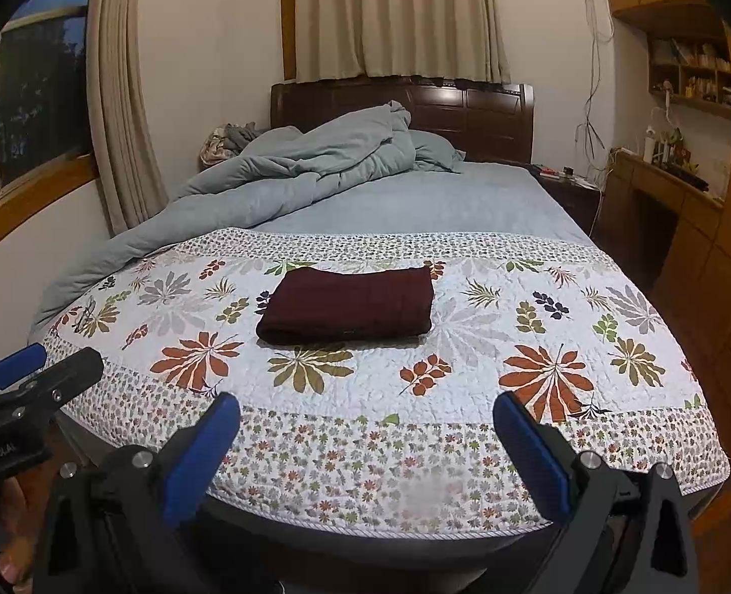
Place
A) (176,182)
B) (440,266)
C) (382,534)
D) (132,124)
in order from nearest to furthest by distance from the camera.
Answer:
(382,534)
(440,266)
(132,124)
(176,182)

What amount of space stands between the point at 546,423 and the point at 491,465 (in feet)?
0.37

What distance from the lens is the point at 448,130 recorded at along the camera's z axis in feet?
5.94

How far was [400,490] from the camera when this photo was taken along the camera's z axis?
1.064 feet

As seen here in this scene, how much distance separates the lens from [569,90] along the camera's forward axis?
1.50 meters

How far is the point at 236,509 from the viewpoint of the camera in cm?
31.4

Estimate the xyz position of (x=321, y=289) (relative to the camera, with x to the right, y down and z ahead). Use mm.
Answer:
(-88, -14, 620)

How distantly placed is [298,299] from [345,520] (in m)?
0.41

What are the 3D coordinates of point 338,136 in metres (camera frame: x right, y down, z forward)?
(-0.133, -0.790, 1.378)

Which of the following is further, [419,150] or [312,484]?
[419,150]

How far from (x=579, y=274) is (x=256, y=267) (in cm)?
86.2

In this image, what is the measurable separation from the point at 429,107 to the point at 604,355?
1908mm

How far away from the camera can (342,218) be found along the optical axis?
108.3 centimetres

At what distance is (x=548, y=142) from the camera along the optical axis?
1769 millimetres

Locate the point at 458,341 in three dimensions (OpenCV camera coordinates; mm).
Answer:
(163, 78, 526)

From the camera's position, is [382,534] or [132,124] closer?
[382,534]

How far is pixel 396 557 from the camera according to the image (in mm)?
281

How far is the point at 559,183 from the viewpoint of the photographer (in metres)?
1.65

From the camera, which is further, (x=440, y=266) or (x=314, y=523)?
(x=440, y=266)

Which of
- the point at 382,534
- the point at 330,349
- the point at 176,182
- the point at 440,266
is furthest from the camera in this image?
the point at 176,182

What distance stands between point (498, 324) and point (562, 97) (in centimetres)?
215.2

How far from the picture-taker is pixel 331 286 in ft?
2.05

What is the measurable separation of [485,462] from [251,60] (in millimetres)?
2593
